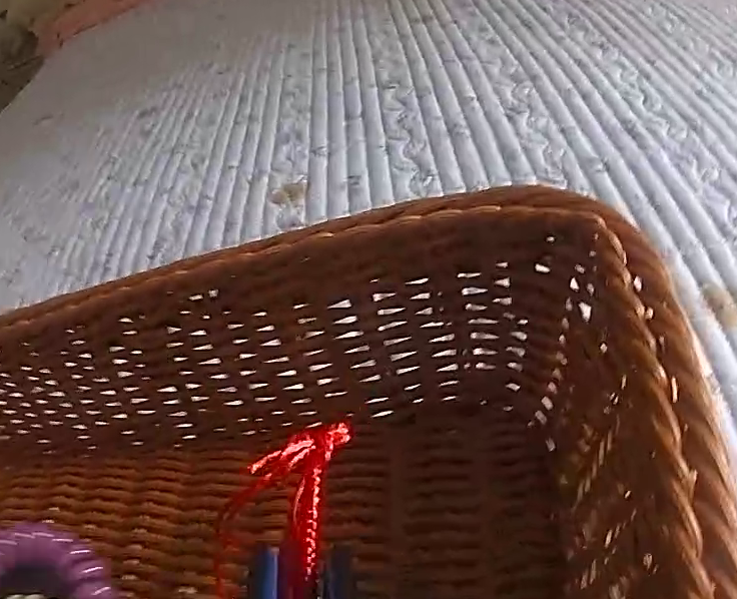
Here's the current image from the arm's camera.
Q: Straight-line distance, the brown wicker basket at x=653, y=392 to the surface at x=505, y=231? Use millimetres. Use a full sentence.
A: The direct distance between the brown wicker basket at x=653, y=392 and the surface at x=505, y=231 works out to 61 mm.
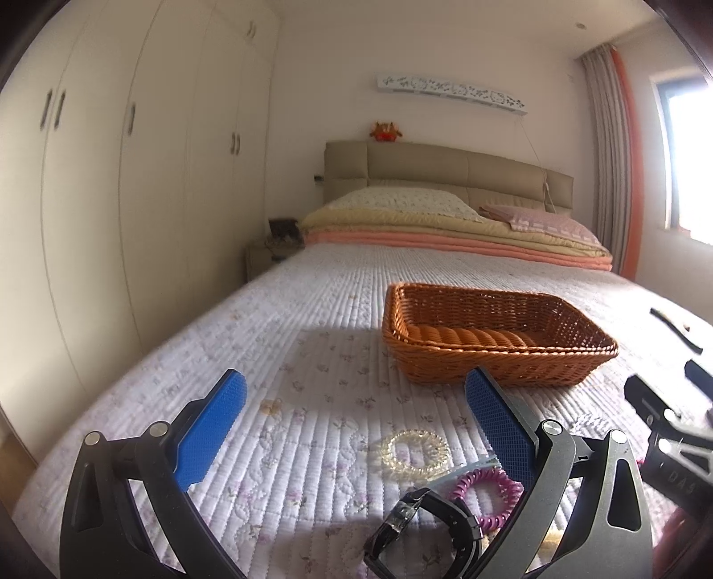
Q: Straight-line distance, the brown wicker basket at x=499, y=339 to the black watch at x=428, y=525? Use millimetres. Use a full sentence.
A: The direct distance between the brown wicker basket at x=499, y=339 and the black watch at x=428, y=525 works out to 262 mm.
